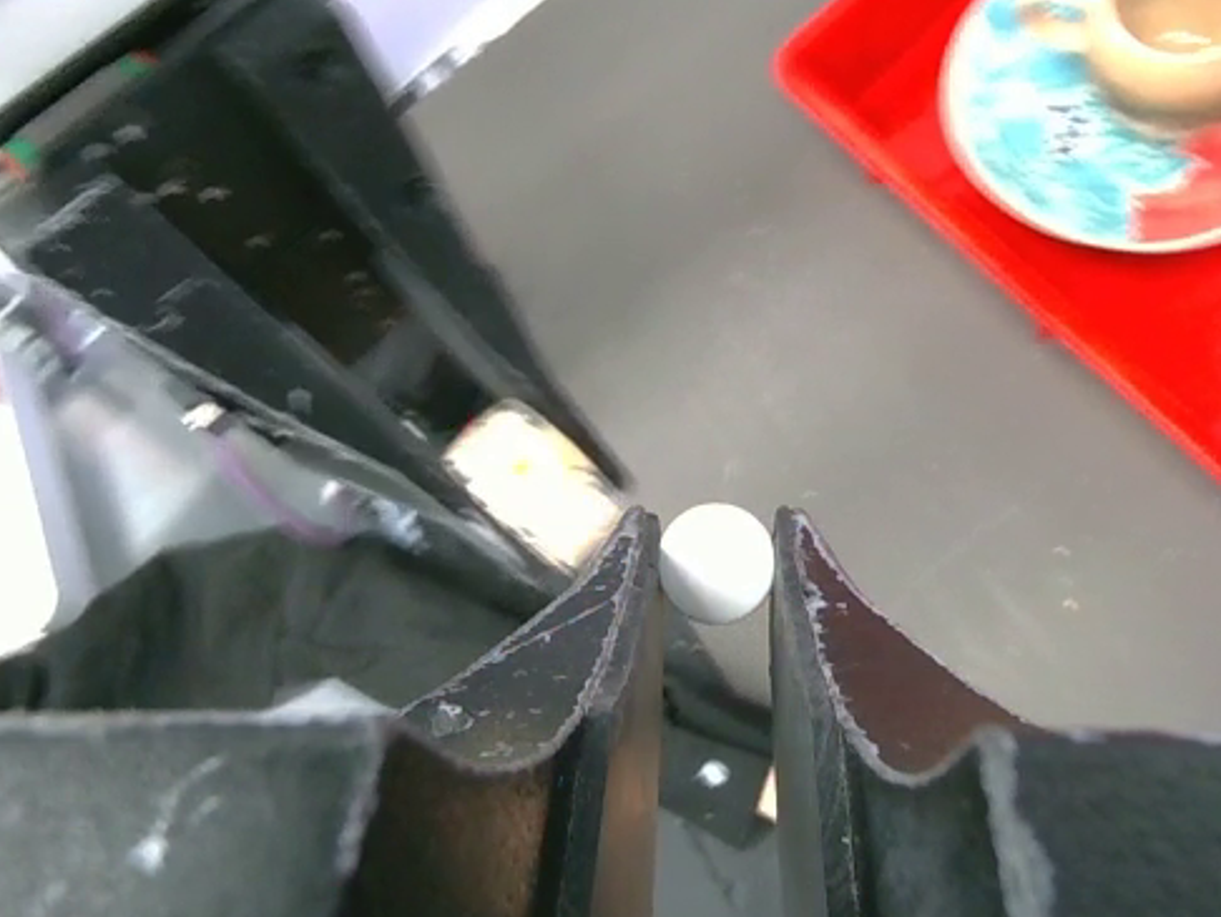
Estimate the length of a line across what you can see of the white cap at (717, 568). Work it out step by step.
Physical span: about 1.6 cm
Edge pixels: (717, 503), (717, 624)
Span in pixels = 624 - 503 = 121 px
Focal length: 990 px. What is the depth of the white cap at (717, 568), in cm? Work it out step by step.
Distance = focal length * physical span / span in pixels = 990 * 1.6 / 121 = 13.1 cm
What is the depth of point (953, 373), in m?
0.570
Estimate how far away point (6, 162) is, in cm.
17.0
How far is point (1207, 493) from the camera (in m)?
0.514
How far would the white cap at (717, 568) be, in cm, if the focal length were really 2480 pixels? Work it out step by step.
Distance = focal length * physical span / span in pixels = 2480 * 1.6 / 121 = 32.8 cm
